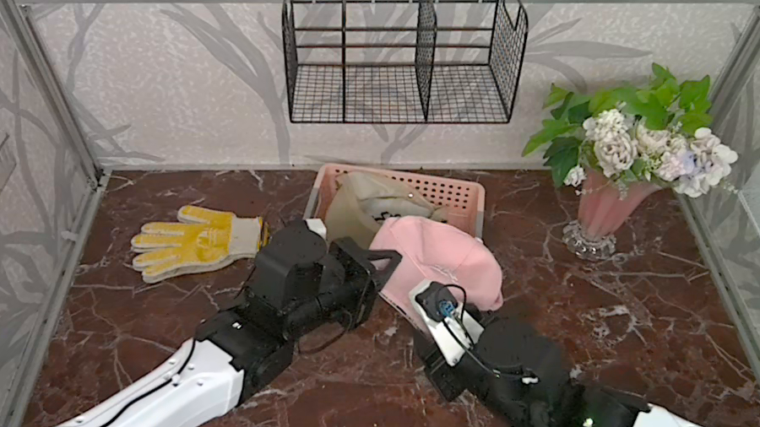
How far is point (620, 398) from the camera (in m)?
0.572
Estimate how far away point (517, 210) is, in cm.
118.0
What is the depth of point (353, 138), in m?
1.220
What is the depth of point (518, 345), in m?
0.566
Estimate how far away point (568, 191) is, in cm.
91.1
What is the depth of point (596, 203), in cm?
99.8
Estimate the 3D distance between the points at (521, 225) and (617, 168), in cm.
29.0
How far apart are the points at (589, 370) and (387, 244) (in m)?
0.408
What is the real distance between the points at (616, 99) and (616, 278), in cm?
34.1
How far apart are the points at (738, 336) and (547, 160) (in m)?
0.444
